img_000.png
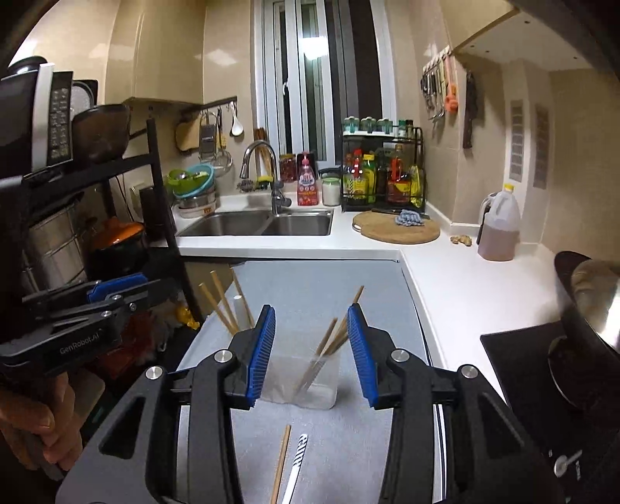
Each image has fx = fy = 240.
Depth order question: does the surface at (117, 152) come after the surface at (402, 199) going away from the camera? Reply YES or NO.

NO

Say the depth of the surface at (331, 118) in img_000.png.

1138 millimeters

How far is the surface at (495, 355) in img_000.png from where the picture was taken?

296 millimeters

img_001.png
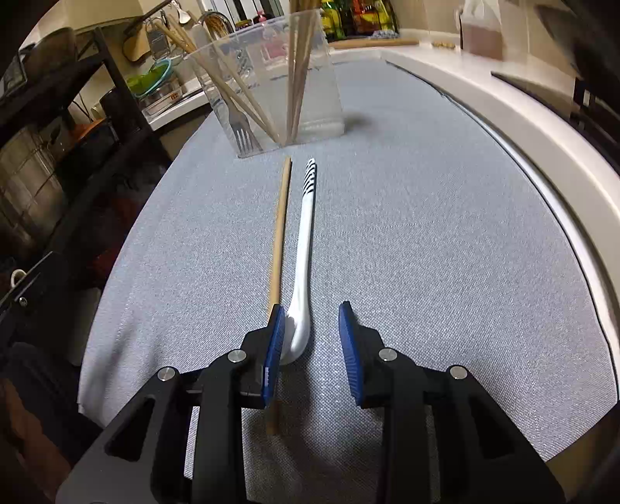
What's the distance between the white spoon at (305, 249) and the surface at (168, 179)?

292 millimeters

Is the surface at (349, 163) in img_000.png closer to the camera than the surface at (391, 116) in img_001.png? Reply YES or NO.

NO

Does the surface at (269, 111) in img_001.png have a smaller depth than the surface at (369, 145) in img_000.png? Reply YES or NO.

YES

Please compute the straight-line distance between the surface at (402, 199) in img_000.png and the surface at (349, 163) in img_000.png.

300 millimeters

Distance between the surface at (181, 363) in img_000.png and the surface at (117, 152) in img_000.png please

641 millimeters

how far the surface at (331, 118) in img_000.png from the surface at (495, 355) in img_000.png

1261 millimeters

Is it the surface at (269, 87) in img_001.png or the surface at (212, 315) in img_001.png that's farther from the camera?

The surface at (269, 87) in img_001.png

